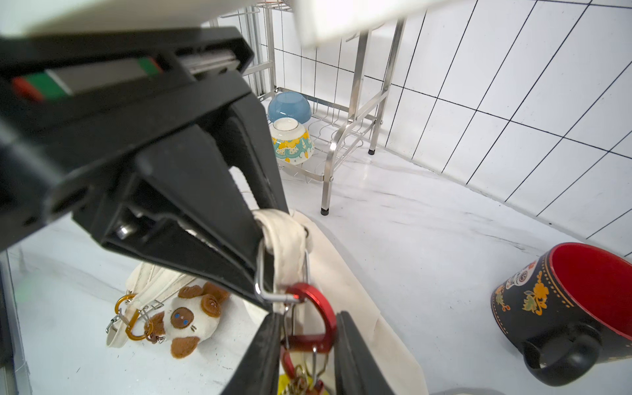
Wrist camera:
- lateral delta fingertips to the brown-and-white plush seen at 194,311
Round it.
- Left: 0.14 meters.
- On which side, left or right, of the fingers is the brown plush decoration seen at 183,344?
- Left.
- State the distance between the gripper fingertips and the red carabiner seen at 303,343. Round it.
- Around 0.01 meters.
- Quick check: fingertips to the brown-and-white plush seen at 194,311, along the approach axis, how far? Round it.
- Around 0.12 meters.
- What's the depth to the brown plush decoration seen at 183,344? Round it.
- Around 0.26 meters.
